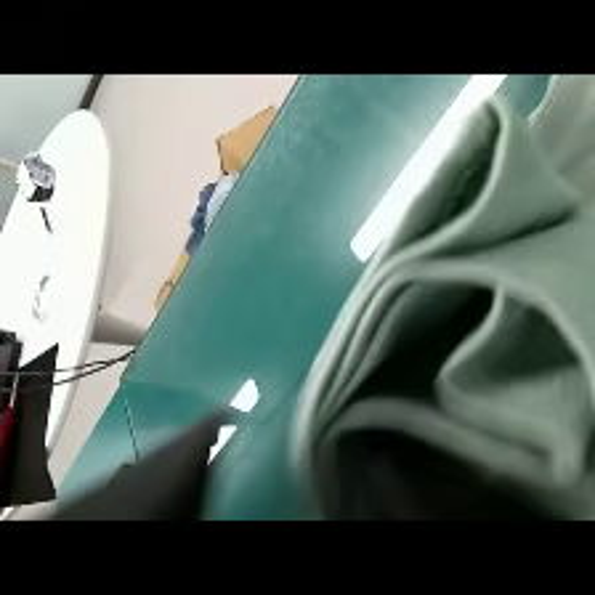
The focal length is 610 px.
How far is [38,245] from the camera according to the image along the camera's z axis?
118.1 centimetres

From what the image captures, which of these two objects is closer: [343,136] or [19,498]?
[343,136]

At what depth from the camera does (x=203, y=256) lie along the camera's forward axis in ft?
1.796

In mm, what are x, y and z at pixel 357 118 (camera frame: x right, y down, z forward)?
(67, -143, 411)

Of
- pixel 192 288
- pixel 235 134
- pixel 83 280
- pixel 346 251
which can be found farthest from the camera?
pixel 235 134

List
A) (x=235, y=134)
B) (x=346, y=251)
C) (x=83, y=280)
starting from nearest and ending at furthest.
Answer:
1. (x=346, y=251)
2. (x=83, y=280)
3. (x=235, y=134)

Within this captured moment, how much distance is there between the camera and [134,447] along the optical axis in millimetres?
578

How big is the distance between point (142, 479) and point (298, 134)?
1.278ft

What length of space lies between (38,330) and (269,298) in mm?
735

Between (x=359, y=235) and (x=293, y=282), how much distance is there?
0.217 ft

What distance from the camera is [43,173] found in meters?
1.194

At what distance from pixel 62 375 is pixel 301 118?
24.05 inches

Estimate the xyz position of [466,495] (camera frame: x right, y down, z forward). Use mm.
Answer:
(37, 30, 110)

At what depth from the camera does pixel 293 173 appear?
1.502ft

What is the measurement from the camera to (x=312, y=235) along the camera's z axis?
1.395 ft

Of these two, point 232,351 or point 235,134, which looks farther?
point 235,134

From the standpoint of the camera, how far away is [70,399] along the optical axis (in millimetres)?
904

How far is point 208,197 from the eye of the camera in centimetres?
182.4

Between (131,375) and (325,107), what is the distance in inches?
12.85

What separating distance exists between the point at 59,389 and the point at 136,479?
0.849 m

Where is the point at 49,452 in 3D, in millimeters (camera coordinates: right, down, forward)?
(-315, 185, 918)

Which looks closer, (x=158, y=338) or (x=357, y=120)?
(x=357, y=120)

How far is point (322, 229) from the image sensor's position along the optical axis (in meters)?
0.418
